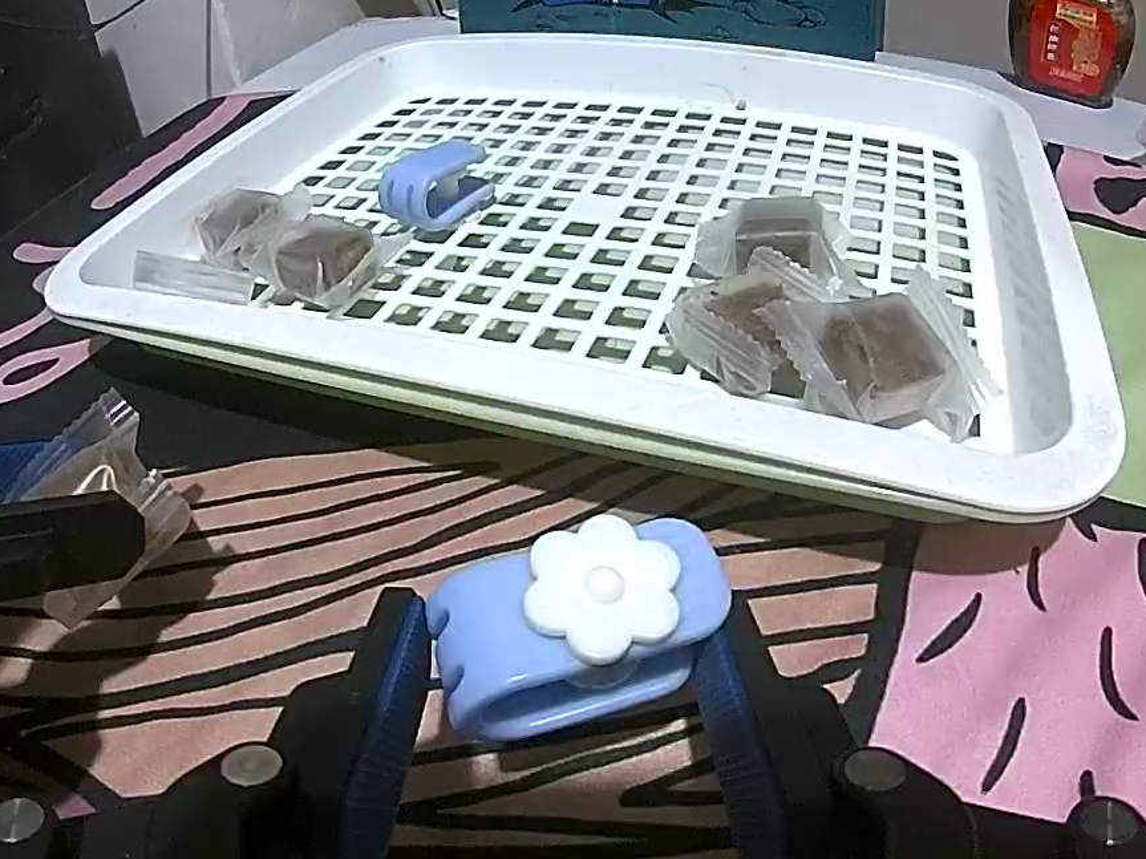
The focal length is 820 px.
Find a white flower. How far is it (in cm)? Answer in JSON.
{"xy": [604, 586], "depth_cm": 10.5}
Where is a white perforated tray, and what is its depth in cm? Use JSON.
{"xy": [531, 316], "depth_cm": 23.3}
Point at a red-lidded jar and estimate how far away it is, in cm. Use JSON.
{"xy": [1069, 9], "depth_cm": 36.5}
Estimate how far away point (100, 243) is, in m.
0.250
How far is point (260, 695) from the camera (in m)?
0.158
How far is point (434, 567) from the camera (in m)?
0.182
